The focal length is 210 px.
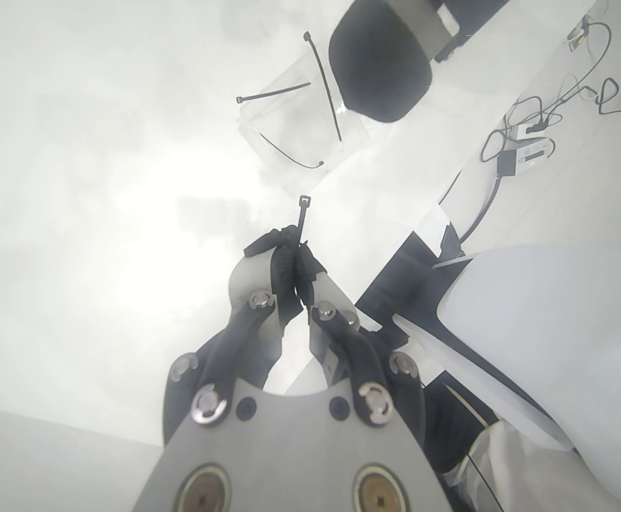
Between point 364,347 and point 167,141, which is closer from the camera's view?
point 364,347

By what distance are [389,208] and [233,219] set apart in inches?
8.10

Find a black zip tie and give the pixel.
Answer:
(302, 218)

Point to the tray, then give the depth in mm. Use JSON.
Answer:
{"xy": [272, 120], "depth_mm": 230}

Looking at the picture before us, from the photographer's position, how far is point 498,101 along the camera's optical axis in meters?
0.30

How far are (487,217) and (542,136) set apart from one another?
468 millimetres

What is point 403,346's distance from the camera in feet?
2.96

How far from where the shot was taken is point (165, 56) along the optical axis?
0.636ft

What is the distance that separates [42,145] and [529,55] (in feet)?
1.89

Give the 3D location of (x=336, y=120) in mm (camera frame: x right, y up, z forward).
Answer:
(44, 154, 248)

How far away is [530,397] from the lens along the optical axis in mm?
227

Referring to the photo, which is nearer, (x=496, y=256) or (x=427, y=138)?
(x=427, y=138)

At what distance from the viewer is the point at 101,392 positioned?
25.9cm

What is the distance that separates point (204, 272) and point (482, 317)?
0.35 meters

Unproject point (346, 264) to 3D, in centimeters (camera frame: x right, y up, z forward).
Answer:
(6.7, -1.5, 30.0)

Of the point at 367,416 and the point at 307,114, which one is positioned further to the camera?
the point at 307,114

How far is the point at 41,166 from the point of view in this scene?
0.19 m

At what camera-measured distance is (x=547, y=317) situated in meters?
0.23

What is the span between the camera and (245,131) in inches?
8.88
